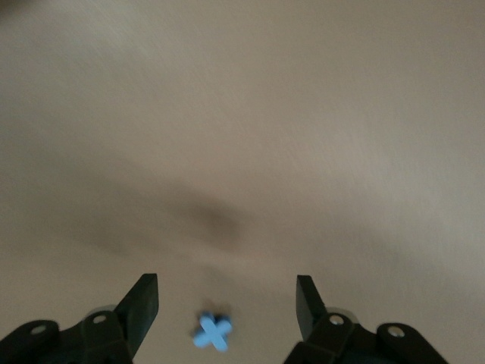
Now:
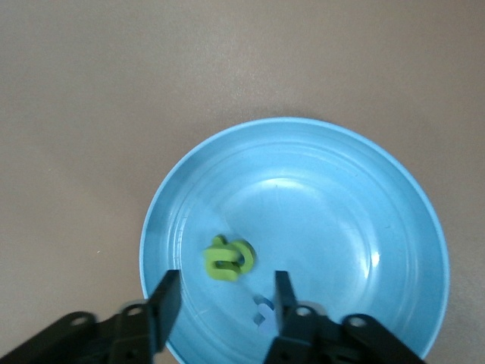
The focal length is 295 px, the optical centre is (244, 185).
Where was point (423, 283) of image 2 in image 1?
out of view
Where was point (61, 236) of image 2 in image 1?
out of view
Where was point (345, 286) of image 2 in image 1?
out of view
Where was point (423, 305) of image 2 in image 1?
out of view
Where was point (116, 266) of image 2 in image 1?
out of view
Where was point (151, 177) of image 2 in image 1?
out of view
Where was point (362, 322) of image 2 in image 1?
on the gripper
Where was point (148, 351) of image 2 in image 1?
on the gripper
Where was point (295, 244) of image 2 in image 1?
out of view
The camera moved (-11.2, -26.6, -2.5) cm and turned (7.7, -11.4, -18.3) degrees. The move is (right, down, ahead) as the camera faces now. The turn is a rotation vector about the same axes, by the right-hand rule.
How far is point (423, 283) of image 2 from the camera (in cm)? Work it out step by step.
Match in image 1: out of view, so can't triangulate
Depth ≈ 18.2 cm
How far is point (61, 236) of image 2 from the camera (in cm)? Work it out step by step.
Match in image 1: out of view, so can't triangulate
Depth ≈ 24.6 cm
